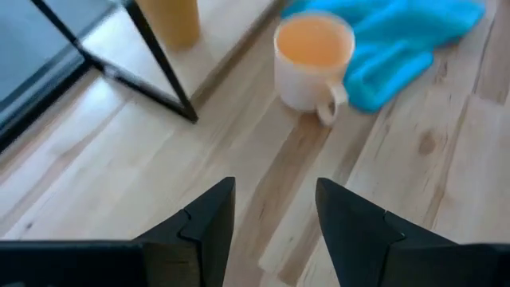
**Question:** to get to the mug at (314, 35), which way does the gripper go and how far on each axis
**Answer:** Right: 5.9 cm / up: 7.5 cm / forward: 24.2 cm.

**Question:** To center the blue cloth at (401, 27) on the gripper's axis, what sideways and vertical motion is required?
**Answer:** Right: 19.4 cm / up: 9.0 cm.

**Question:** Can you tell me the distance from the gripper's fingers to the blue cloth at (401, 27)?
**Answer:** 37.2 cm.

